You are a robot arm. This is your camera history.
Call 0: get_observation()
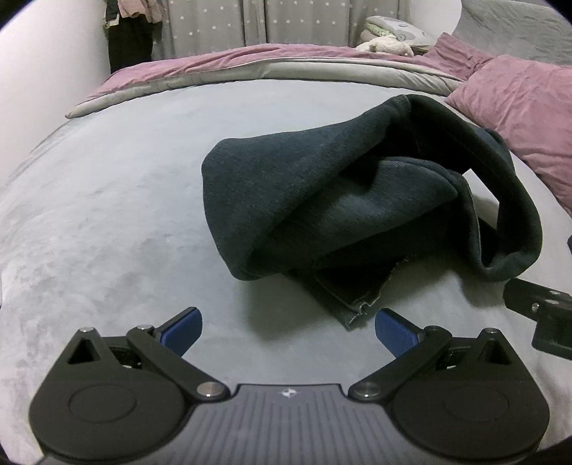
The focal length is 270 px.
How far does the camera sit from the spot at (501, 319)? 0.199 metres
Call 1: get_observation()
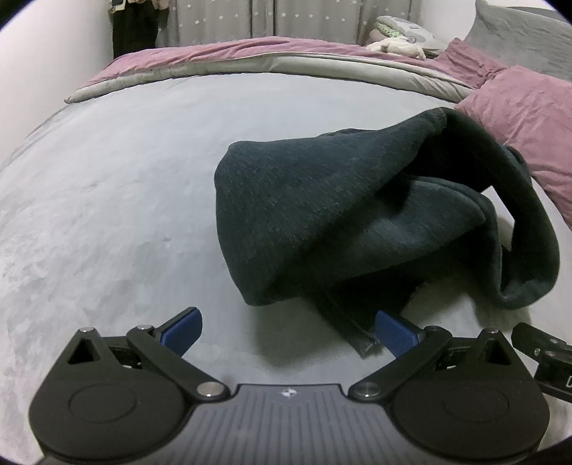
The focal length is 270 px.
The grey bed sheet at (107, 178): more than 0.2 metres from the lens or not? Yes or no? Yes
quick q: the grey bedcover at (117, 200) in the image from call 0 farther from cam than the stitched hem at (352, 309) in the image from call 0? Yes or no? Yes
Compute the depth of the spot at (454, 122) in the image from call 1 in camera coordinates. 0.130 metres
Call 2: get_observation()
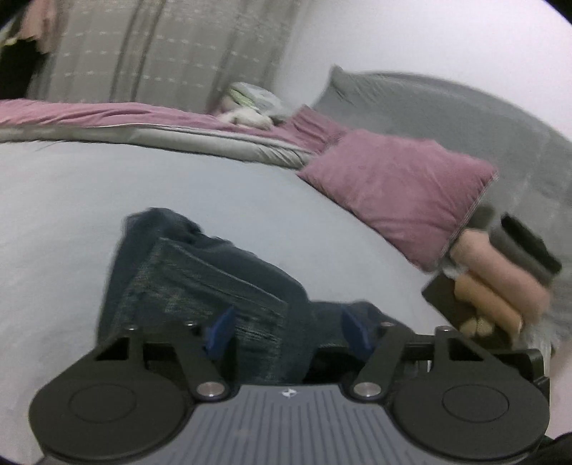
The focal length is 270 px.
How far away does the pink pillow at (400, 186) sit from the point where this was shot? 0.712 metres
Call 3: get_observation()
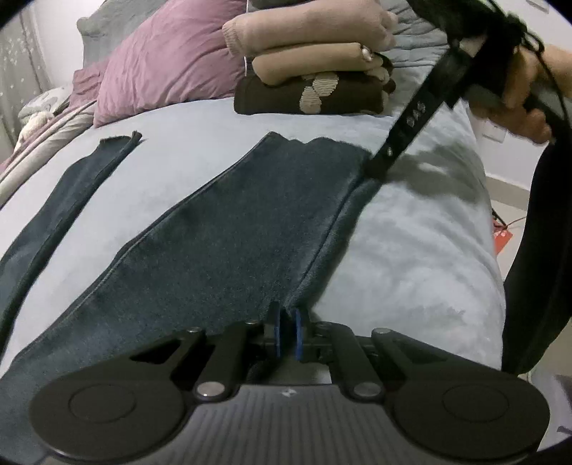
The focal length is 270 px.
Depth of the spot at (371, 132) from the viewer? 0.328 metres
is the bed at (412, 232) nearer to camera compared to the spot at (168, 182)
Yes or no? Yes
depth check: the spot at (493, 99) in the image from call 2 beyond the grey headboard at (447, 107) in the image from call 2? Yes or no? No
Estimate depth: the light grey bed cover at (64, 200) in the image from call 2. 0.383 metres
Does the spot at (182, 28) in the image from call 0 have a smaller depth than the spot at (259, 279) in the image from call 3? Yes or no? No
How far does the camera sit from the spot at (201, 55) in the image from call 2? 1.728 metres
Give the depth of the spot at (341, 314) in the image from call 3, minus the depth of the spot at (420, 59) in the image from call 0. -0.623 metres
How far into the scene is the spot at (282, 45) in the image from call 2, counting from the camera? 2.009 metres
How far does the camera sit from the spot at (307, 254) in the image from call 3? 0.183 metres
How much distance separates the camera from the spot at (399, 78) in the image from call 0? 0.752 metres
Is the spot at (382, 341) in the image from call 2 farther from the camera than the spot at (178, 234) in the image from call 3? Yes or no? No
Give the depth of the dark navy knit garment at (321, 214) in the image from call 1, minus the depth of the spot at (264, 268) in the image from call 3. -0.073 metres
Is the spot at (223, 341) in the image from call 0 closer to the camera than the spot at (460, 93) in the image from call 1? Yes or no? Yes
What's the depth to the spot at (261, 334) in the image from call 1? 0.202 metres
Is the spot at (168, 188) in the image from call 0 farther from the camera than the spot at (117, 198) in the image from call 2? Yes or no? No
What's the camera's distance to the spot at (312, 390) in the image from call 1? 0.060 metres
